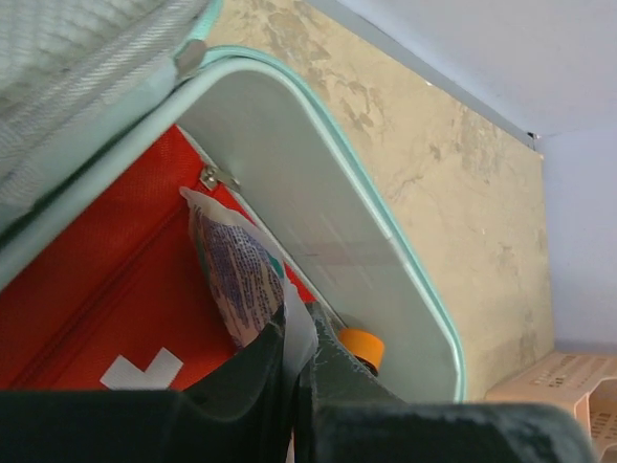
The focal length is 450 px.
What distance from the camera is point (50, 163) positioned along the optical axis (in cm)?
9.6

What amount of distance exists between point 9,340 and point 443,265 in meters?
0.365

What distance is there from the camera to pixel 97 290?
6.49 inches

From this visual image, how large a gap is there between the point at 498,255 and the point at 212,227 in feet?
1.533

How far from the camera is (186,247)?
0.194m

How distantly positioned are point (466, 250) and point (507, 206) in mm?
156

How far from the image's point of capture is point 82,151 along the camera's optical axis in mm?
105

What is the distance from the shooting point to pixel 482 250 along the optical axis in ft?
1.671

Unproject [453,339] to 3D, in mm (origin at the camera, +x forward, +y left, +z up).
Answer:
(247, -81, -60)

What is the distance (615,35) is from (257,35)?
36.5cm

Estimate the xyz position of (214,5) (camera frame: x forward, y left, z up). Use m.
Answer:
(0.131, 0.027, 0.065)

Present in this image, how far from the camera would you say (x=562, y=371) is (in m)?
0.575

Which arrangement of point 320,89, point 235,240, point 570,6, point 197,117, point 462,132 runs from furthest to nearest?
point 462,132 > point 570,6 > point 320,89 > point 197,117 > point 235,240

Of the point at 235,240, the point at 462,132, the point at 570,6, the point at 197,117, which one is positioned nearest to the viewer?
the point at 235,240

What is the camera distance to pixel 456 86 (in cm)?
50.3

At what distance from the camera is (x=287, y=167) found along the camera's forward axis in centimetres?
20.1

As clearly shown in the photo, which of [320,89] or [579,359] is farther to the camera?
[579,359]

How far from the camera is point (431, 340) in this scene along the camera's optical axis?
0.819ft

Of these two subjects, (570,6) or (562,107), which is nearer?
(570,6)

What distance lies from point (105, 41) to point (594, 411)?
0.793 m

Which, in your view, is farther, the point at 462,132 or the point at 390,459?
the point at 462,132

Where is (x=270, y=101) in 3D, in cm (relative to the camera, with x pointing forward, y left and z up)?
(17.3, 1.4, 5.0)

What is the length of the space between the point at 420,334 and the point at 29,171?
21.0 cm
